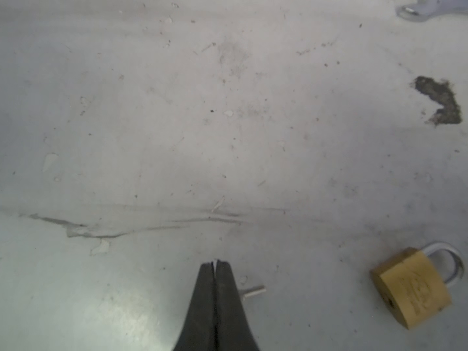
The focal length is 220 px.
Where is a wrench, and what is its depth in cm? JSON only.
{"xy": [440, 0], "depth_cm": 13.2}
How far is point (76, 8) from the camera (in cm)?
14.4
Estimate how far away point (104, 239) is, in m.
0.118
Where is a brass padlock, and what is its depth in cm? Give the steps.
Position in the image: (409, 283)
Opposite edges: (385, 302), (460, 257)
Size in pixels = sqrt((460 - 385)^2 + (302 - 257)^2) = 87 px
Real size: about 4.3 cm
Distance from the camera = focal length * real size / size in pixels = 220 * 4.3 / 87 = 10.9 cm
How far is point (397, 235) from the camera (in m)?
0.115
